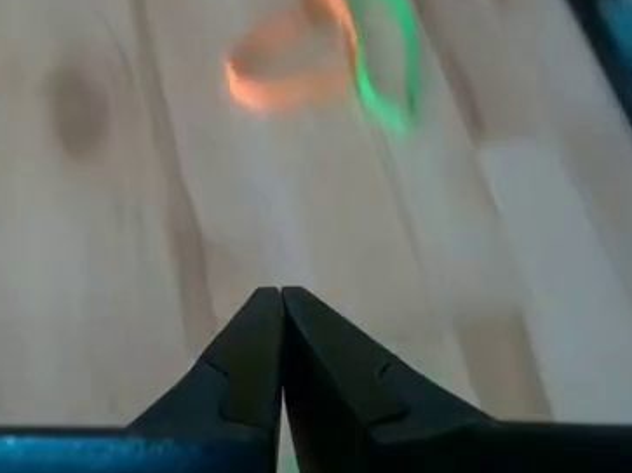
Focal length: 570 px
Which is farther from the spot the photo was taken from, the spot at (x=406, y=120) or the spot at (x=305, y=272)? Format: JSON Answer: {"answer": "spot at (x=406, y=120)"}
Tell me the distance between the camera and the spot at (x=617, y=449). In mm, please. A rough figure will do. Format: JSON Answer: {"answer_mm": 39}
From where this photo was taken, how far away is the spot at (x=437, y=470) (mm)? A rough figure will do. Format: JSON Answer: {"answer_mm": 46}
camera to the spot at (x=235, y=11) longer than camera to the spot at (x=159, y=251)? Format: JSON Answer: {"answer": true}
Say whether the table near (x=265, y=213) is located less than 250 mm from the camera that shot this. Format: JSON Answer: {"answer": true}
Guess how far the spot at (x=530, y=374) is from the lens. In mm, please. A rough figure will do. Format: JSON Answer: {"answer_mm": 213}
